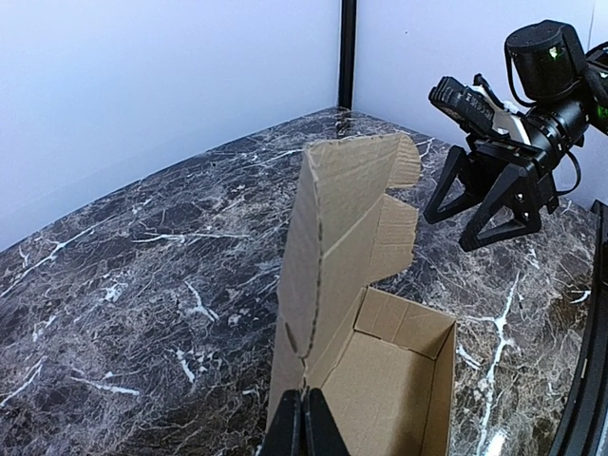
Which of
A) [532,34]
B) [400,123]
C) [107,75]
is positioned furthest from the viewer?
[400,123]

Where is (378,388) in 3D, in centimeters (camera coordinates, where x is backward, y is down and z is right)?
(-25.3, 13.7, 7.1)

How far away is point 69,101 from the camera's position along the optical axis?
1.395ft

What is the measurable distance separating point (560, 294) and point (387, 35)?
720 mm

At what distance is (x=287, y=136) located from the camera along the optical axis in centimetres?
68.1

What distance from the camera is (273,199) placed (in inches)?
19.36

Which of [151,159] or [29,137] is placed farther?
[151,159]

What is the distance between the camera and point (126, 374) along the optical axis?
0.872ft

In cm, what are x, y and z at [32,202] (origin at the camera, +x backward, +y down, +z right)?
(-44.3, -4.7, -46.4)

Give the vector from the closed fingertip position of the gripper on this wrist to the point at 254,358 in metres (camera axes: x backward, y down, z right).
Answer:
(-0.195, 0.067, -0.042)

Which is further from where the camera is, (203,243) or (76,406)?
(203,243)

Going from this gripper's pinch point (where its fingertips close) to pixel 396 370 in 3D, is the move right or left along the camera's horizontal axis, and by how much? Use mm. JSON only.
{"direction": "right", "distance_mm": 89}

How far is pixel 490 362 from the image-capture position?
10.55 inches

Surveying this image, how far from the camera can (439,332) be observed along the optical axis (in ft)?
0.880

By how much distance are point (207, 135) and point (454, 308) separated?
571mm

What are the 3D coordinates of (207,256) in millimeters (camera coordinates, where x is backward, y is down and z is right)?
(-395, 34, -110)

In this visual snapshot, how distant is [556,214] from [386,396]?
1.581 feet

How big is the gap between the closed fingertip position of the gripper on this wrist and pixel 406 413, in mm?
195

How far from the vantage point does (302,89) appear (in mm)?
792

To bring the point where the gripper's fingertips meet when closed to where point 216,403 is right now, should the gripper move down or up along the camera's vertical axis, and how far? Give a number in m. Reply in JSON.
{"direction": "down", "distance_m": 0.098}

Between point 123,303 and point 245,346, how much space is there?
0.517 ft

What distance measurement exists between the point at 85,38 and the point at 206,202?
1.164 ft

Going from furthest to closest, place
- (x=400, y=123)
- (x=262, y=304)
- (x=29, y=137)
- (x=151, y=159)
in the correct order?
(x=400, y=123), (x=151, y=159), (x=29, y=137), (x=262, y=304)

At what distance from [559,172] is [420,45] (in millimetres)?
444

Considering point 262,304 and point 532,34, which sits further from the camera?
point 262,304

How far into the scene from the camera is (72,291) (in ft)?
1.131

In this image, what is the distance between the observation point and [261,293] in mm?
351
